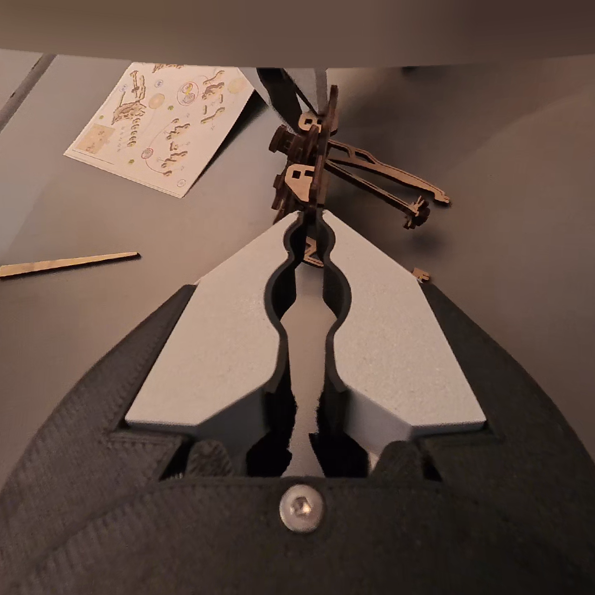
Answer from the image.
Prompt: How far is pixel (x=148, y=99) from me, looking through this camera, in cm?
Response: About 29.3 cm.

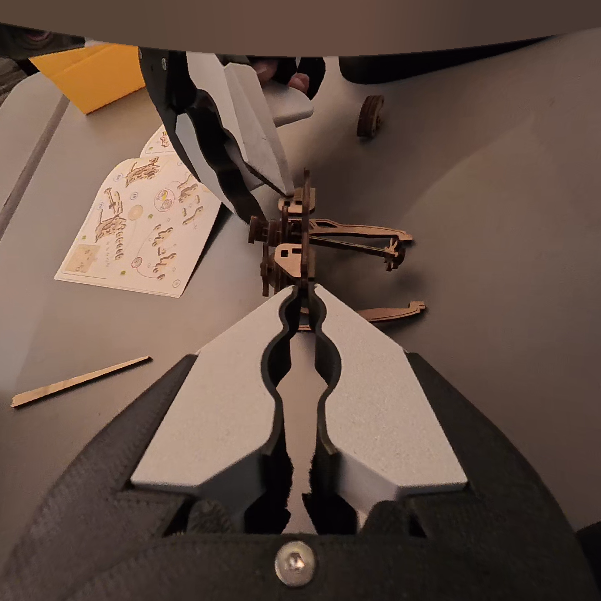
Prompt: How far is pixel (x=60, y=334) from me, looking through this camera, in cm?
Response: About 26.4 cm.

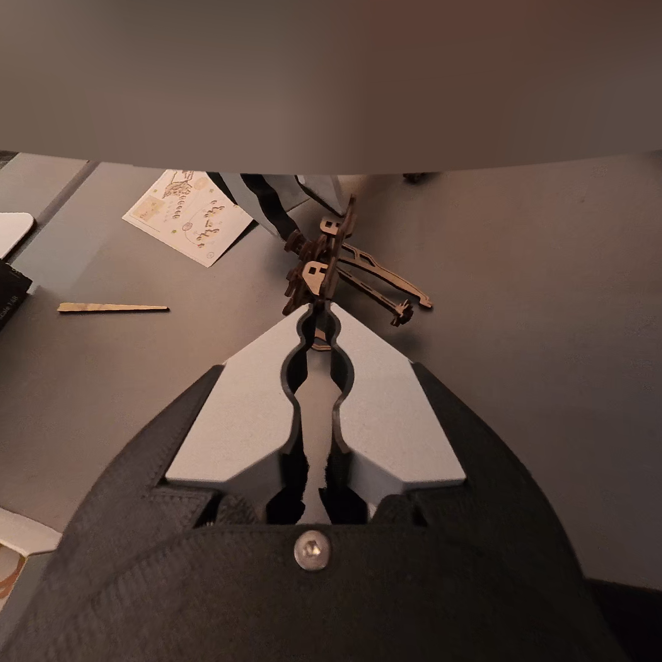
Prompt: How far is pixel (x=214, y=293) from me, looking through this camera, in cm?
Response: About 23.9 cm.

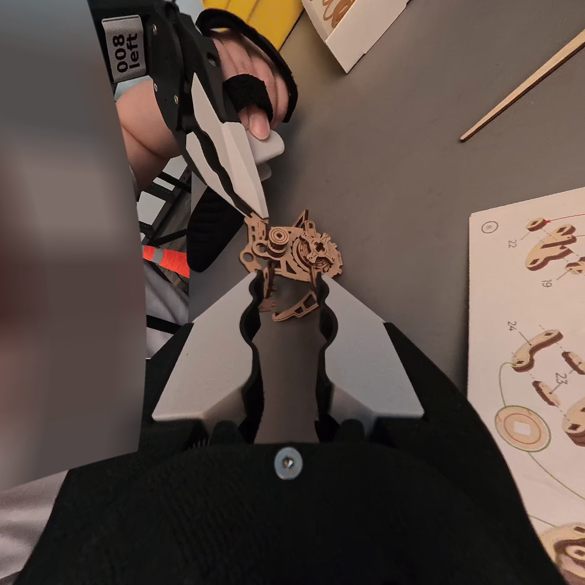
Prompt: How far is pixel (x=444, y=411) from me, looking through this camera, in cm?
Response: About 6.4 cm.

